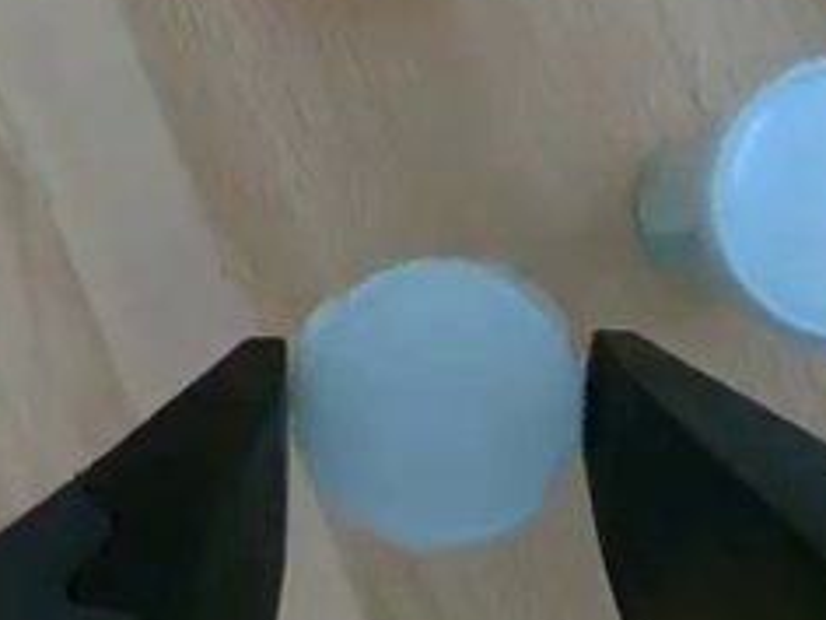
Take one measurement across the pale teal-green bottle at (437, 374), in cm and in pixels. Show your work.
True size ≈ 2.6 cm
Edges: (437, 257), (437, 548)
Size in pixels = 548 - 257 = 291 px
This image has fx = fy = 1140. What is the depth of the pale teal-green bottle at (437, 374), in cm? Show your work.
Depth = focal length * true size / size in pixels = 1140 * 2.6 / 291 = 10.2 cm
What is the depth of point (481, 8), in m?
0.164
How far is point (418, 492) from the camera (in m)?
0.101
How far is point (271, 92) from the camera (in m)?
0.167
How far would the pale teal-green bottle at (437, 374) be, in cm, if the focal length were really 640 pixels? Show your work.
Depth = focal length * true size / size in pixels = 640 * 2.6 / 291 = 5.7 cm
